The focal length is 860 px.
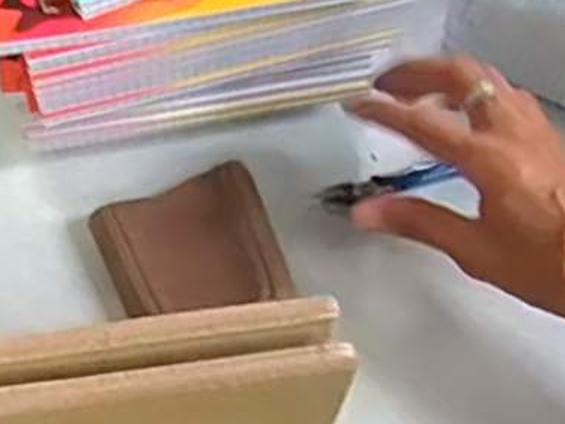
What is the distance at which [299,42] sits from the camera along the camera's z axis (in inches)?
17.70

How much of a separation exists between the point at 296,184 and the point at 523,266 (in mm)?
142

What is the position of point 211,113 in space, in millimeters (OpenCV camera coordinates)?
(-41, -55, 480)

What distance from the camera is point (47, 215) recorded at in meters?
0.468

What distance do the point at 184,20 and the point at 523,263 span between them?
184mm

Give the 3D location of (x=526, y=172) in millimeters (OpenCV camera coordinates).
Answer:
(98, -18, 384)

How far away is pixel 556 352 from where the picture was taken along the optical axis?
460 millimetres

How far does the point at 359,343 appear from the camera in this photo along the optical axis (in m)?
0.456

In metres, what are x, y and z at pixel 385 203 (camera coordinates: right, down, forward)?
(0.045, -0.005, 0.414)

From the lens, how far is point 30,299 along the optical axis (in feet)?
1.454

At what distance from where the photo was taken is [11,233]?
461 mm

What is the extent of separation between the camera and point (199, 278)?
431mm

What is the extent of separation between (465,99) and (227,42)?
4.50 inches

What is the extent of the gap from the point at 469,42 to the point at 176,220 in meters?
0.211

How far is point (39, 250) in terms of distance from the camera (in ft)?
1.504

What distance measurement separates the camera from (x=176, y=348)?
325mm
